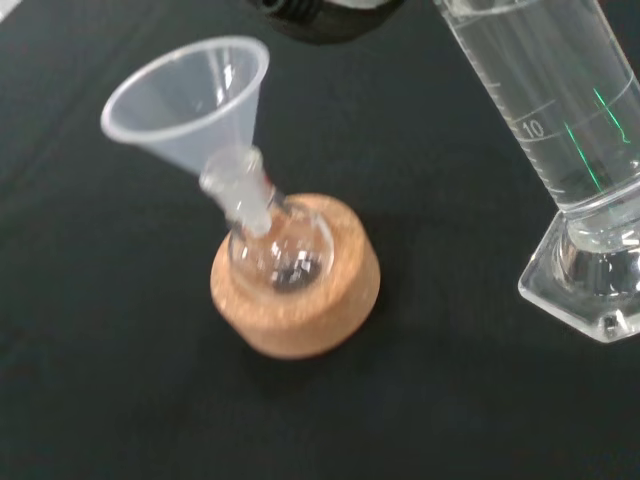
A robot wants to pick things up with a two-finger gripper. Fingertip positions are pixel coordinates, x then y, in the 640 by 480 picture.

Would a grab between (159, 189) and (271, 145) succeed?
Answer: No

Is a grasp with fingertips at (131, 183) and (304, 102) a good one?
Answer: Yes

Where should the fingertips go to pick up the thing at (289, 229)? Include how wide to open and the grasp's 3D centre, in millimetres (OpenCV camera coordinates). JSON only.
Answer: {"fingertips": [[134, 219], [323, 105]], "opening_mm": 88, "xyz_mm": [-37, -32, 244]}

